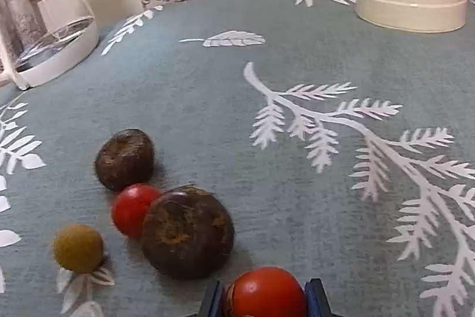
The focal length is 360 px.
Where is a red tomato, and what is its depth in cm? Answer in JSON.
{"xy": [130, 207], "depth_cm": 17.3}
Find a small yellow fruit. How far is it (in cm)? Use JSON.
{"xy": [78, 244], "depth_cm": 16.4}
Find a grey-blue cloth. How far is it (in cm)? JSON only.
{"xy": [353, 147], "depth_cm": 19.8}
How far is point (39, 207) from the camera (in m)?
0.222
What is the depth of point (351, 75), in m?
0.252
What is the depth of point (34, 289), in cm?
17.1
